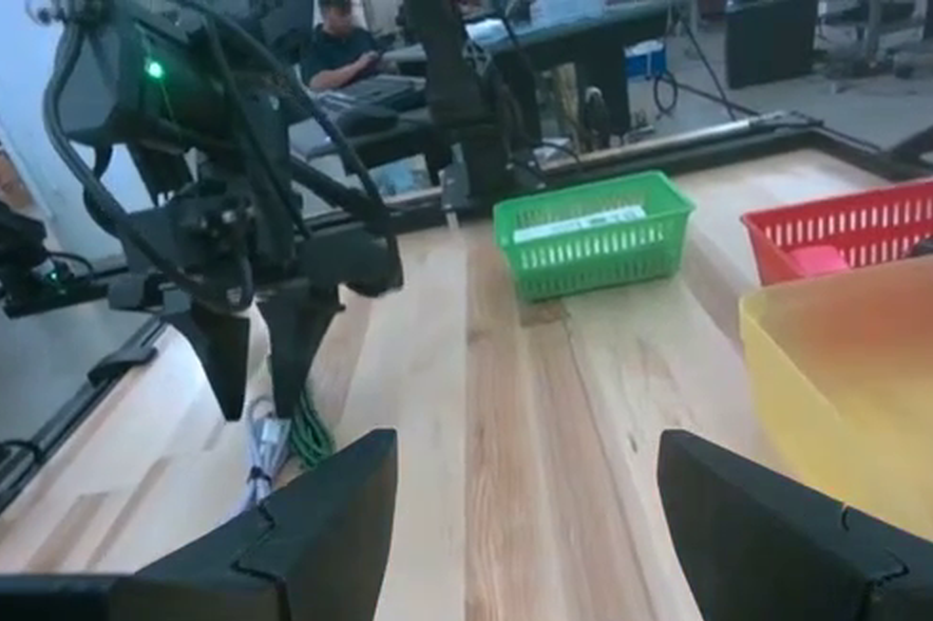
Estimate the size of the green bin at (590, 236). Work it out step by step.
Actual size ≈ 14.0 cm
Edge pixels: (504, 252), (687, 217)
Apparent size = √((687 − 504)² + (252 − 217)²) = 186 px
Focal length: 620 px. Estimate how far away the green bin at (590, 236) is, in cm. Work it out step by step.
Distance from the camera = focal length × actual size / apparent size = 620 × 14.0 / 186 = 46.7 cm
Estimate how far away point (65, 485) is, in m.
0.426
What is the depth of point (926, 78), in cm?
368.5
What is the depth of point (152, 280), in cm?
38.2
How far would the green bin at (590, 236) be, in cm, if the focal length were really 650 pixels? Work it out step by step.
Distance from the camera = focal length × actual size / apparent size = 650 × 14.0 / 186 = 48.9 cm
